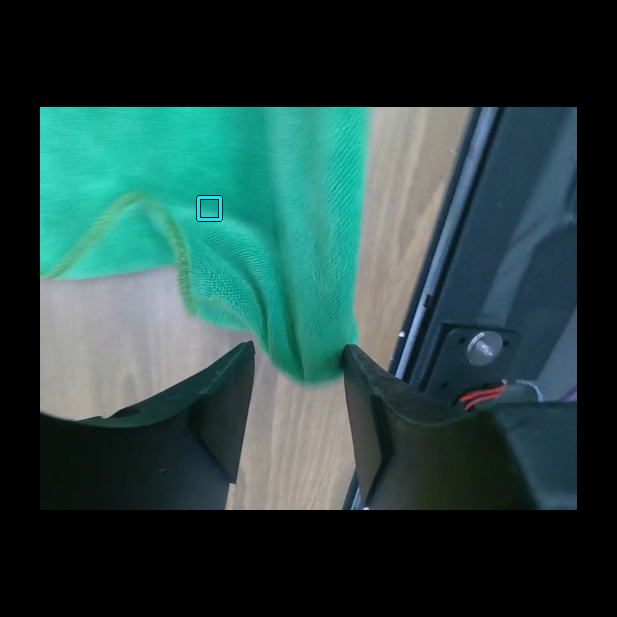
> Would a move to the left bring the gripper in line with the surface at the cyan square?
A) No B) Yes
B
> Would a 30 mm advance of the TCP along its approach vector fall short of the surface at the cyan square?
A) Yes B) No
A
